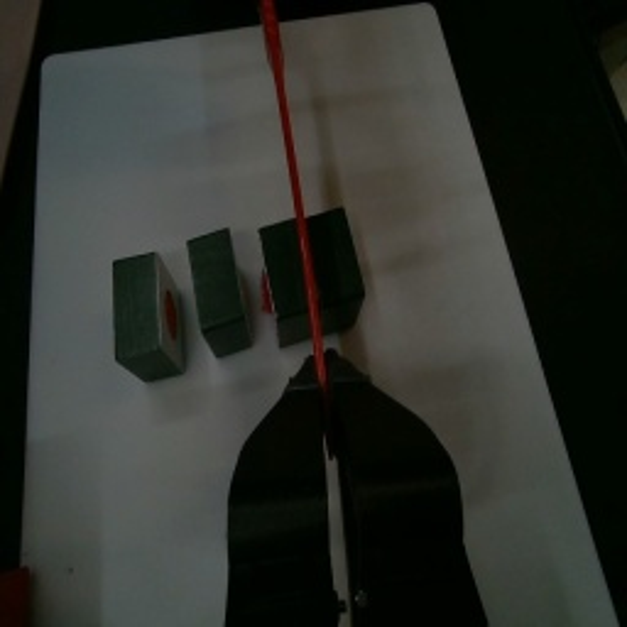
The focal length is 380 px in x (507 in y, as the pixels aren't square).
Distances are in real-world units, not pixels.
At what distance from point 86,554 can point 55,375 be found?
70 millimetres

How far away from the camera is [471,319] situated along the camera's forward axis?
0.209m

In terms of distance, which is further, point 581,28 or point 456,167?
point 581,28

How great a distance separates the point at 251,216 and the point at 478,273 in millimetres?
134

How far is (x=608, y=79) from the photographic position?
0.255m

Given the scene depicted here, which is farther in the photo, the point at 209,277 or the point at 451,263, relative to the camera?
the point at 451,263

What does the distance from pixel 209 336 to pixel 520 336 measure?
0.543 feet

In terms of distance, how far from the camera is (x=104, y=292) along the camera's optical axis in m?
0.207

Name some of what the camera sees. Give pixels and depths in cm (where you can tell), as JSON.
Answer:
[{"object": "sushi", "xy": [314, 280]}, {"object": "board", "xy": [503, 270], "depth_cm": 21.7}]

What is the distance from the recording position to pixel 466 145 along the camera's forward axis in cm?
23.7

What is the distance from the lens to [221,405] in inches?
7.64

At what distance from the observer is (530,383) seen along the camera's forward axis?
20.1cm

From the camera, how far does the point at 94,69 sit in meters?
0.242

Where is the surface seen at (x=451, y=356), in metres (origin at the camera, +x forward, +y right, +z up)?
(0.203, 0.074, -0.014)

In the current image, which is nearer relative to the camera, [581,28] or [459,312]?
[459,312]

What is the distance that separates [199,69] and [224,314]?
14.8cm

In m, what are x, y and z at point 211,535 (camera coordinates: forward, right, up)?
(0.179, -0.049, -0.077)

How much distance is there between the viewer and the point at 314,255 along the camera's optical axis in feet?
0.578
